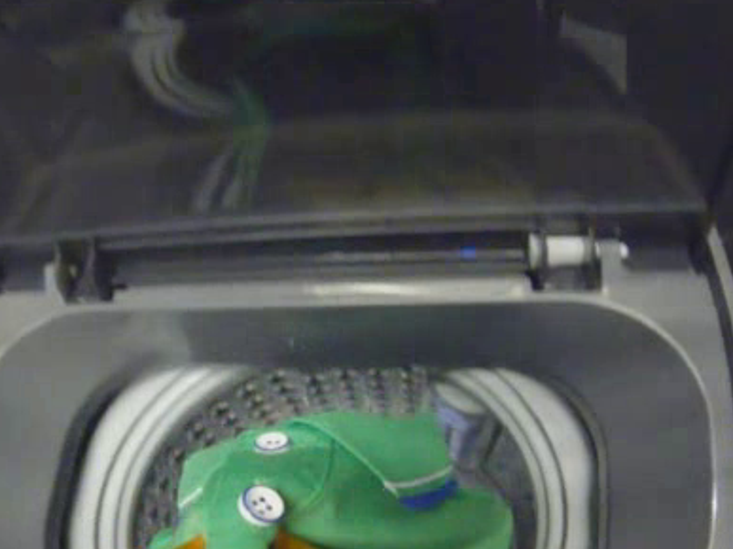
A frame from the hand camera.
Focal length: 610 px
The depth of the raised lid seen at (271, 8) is 6.5in.
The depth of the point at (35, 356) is 9.8in.
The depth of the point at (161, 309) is 9.8in.
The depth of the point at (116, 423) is 11.7in.
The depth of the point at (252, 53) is 7.1in.
